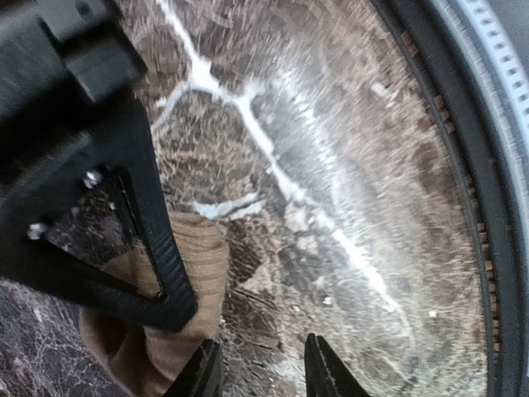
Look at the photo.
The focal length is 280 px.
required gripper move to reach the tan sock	left: 51 mm / down: 17 mm / forward: 4 mm
